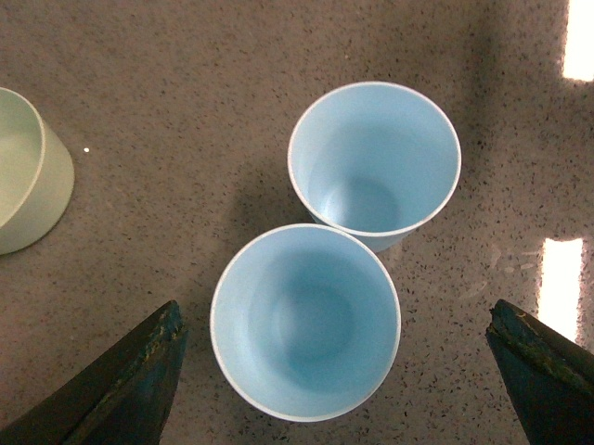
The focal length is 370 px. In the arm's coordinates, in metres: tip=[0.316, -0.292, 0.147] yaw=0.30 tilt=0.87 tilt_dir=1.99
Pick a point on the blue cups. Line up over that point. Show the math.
Blue cups: pixel (306, 320)
Spot straight below the gripper: (337, 333)
Offset right in the image ~ -0.019 m
Offset up in the image ~ 0.008 m
Image right, in the arm's axes = (cos(yaw), sin(yaw)) = (cos(0.30), sin(0.30)) = (0.955, 0.296)
Image up, in the arm's axes = (-sin(yaw), cos(yaw)) = (-0.296, 0.955)
Move = offset right * image right + offset up * image up = -0.019 * (0.955, 0.296) + 0.008 * (-0.296, 0.955) = (-0.021, 0.002) m
New position = tip + move = (0.316, -0.292) + (-0.021, 0.002) = (0.295, -0.290) m
Distance to move = sqrt((-0.021)**2 + 0.002**2) = 0.021 m
Lined up before the move (within 0.02 m)? 0.021 >= 0.02, so no
